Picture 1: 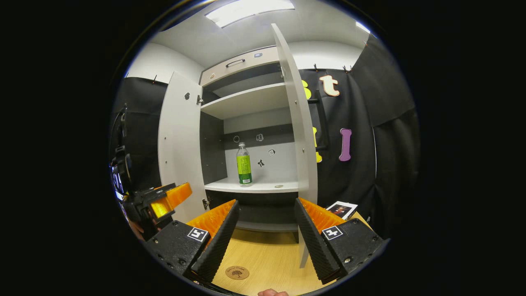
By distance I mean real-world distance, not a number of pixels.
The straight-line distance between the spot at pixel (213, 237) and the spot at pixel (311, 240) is 3.3 inches.
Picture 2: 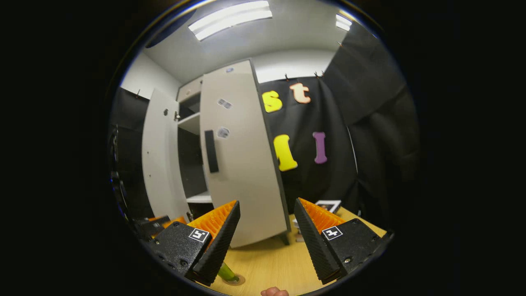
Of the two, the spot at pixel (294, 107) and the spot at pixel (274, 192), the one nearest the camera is the spot at pixel (274, 192).
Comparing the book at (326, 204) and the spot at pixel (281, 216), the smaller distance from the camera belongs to the spot at pixel (281, 216).
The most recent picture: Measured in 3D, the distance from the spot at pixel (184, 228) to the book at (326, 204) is 24.0 inches.
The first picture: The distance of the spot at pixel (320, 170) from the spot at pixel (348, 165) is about 10.0 inches.
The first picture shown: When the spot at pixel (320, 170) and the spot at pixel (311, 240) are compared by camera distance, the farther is the spot at pixel (320, 170).
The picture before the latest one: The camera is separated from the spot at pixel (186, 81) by 17.7 inches.
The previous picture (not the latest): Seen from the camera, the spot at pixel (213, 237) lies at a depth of 2.9 inches.
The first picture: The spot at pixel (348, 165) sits 31.8 inches from the camera.
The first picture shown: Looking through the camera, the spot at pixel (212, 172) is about 27.2 inches away.
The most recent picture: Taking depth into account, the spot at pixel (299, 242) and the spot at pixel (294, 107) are 41.5 inches apart.
